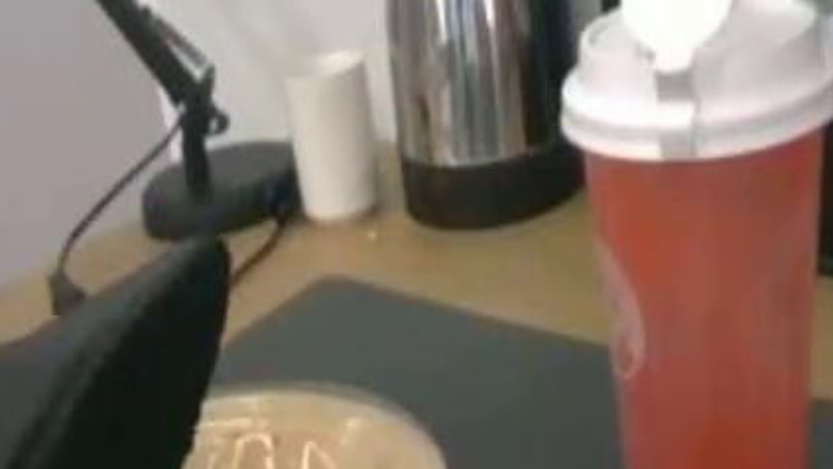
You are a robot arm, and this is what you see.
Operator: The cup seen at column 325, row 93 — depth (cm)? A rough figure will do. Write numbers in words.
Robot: Seventy-seven centimetres
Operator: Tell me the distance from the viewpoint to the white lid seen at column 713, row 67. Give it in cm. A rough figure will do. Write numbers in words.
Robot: Twenty-seven centimetres
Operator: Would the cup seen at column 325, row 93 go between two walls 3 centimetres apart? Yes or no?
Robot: No
